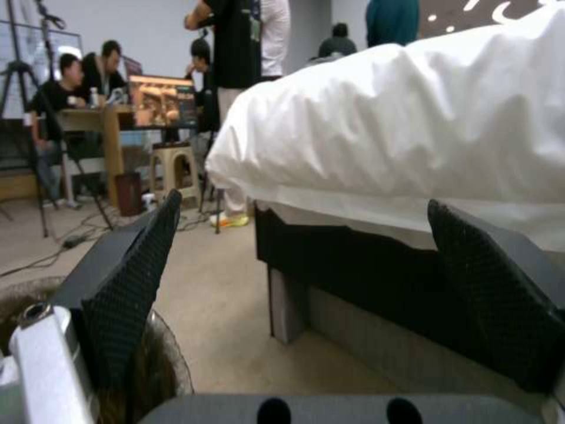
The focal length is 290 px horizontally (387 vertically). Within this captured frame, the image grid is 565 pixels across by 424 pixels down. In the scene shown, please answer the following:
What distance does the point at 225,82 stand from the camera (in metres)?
1.701

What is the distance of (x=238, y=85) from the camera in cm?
169.3

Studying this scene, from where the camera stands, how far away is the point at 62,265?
1294mm

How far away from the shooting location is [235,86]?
1695mm

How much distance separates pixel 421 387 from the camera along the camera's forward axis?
56.5cm
